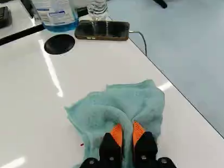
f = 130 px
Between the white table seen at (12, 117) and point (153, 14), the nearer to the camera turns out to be the white table seen at (12, 117).
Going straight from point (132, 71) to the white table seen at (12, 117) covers 11 inches.
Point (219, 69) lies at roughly 51 inches from the camera.
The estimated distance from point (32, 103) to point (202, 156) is 15 inches.
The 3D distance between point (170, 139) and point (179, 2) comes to 97 inches.
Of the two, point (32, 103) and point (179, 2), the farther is point (179, 2).
